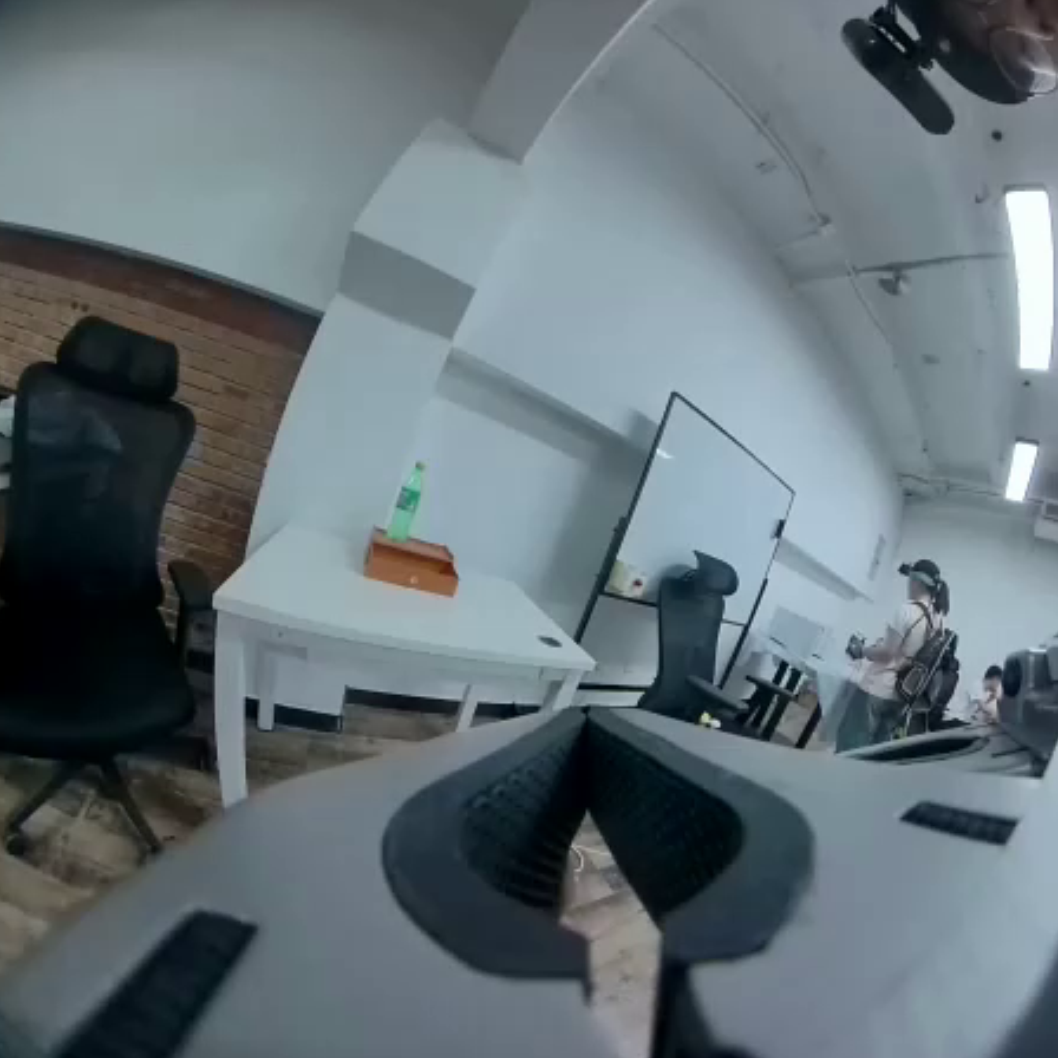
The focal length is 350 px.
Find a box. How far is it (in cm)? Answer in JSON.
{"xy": [395, 565], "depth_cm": 82.5}
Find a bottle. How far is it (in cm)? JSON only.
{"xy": [407, 506], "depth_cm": 96.2}
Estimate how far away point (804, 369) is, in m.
2.06
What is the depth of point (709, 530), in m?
1.66
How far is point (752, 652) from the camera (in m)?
2.59
